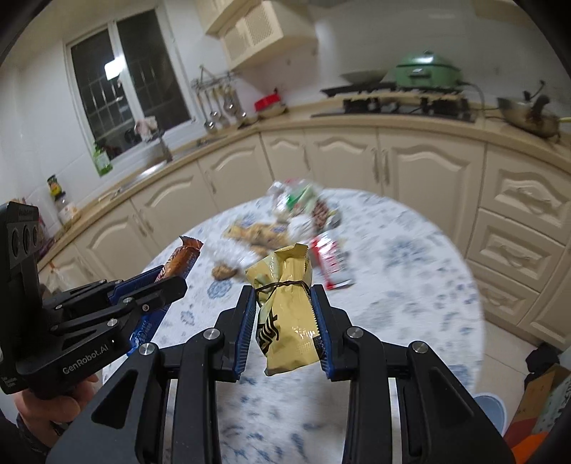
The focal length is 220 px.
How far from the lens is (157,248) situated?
115.6 centimetres

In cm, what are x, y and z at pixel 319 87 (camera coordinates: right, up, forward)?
(29.0, 110.9, 136.3)

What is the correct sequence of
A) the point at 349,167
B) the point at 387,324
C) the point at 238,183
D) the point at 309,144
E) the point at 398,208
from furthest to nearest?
the point at 238,183 > the point at 309,144 > the point at 349,167 > the point at 398,208 > the point at 387,324

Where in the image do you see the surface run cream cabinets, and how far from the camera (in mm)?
(421, 168), 631 mm

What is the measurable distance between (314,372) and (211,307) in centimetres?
16.9

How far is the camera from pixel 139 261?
1.10 meters

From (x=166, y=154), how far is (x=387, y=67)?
1.62 metres

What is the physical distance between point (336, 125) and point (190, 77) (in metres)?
1.46

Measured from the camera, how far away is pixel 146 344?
6.5 cm

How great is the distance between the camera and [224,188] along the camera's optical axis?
1298 mm

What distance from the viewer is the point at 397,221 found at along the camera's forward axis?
0.32 metres

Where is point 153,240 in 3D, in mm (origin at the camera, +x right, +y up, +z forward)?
(-735, -28, 1125)

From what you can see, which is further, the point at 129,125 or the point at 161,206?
the point at 129,125

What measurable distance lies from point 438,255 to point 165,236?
128.2cm

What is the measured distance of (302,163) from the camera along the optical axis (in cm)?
114.3

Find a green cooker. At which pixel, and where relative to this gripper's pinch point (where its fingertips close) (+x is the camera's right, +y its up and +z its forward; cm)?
[427, 73], offset (49.2, 58.0, 33.2)

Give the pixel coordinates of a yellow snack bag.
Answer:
[257,234]

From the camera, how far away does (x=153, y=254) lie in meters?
1.15

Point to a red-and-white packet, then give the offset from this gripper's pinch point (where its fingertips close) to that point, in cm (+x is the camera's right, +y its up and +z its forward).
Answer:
(330, 262), offset (6.1, 0.2, 13.8)

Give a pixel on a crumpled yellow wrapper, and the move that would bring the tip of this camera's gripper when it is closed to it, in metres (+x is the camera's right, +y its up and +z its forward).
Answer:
(286, 314), offset (0.001, 0.000, -0.032)

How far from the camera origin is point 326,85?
131.1 cm

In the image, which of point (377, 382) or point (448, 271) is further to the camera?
point (448, 271)
